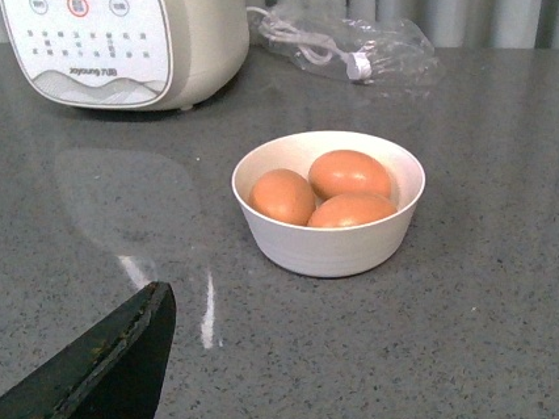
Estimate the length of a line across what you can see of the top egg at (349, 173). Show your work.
Physical size ~ 5.4 cm
Edges: (308, 175), (387, 173)
Size in pixels = sqrt((387 - 308)**2 + (175 - 173)**2) = 79 px
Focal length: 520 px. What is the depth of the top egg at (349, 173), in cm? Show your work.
Depth = focal length * physical size / size in pixels = 520 * 5.4 / 79 = 35.5 cm
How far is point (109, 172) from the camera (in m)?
0.43
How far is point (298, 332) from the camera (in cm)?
27.7
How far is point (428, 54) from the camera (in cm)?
60.7
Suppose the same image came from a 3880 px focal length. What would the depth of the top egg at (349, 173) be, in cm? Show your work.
Depth = focal length * physical size / size in pixels = 3880 * 5.4 / 79 = 265.2 cm
